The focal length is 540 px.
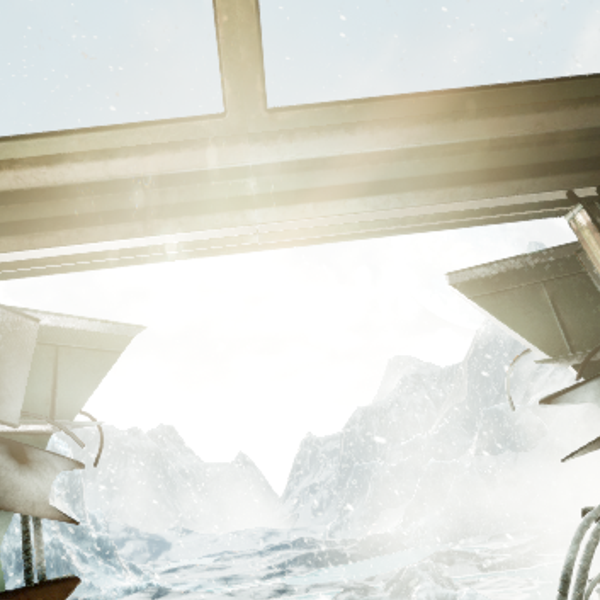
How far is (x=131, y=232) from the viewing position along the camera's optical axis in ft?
8.51

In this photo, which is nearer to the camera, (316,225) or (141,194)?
(141,194)

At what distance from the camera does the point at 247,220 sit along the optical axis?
2.67 m

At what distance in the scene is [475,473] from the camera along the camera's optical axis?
148 feet

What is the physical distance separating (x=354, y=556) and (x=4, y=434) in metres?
35.0

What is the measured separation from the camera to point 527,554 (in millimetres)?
25430

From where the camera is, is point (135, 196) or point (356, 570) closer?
point (135, 196)

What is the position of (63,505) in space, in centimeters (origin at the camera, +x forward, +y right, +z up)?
(4325, -1972, -1704)

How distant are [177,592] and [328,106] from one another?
981 inches

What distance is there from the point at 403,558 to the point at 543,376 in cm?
3016

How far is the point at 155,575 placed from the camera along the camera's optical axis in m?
36.8

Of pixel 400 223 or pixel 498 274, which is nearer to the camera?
pixel 400 223

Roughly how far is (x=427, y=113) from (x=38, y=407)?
2.60 metres

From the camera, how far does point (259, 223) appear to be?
2689 millimetres

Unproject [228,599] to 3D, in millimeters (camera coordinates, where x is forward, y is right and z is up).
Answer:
(20922, -2868, -11627)

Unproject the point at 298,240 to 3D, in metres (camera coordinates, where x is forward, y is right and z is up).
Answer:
(2.78, -0.02, 0.30)

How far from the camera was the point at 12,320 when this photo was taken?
288cm

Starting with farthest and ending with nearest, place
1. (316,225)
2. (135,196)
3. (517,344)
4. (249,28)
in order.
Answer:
(517,344), (316,225), (135,196), (249,28)

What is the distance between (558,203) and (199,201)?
5.96 feet

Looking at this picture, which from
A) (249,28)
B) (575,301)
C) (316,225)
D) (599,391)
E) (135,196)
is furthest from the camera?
(575,301)

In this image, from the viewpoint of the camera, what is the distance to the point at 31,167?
2406 mm

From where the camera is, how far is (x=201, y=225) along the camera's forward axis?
2642 mm

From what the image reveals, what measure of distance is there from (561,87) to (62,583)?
3.54 m
